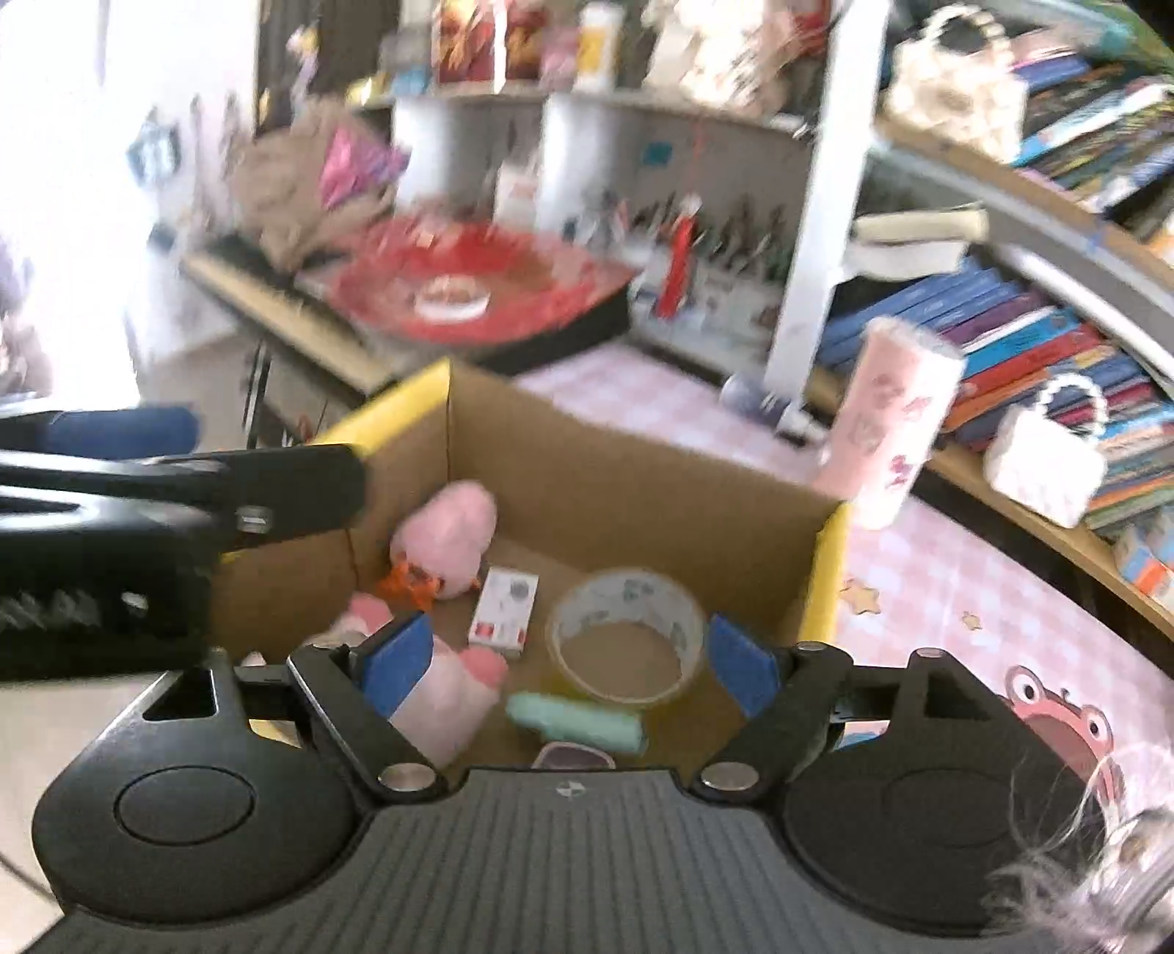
> Getting the tape roll to the pink plush chick means moving it which way on screen, right or left?
Left.
> From the camera's view, compared with the pink plush chick, is the pink cup right or left?
Right.
> in the picture, is the pink cup down or up relative to the tape roll?
Up.
> Would you say the pink plush chick is wider than 0.064 m? Answer yes or no.
No.
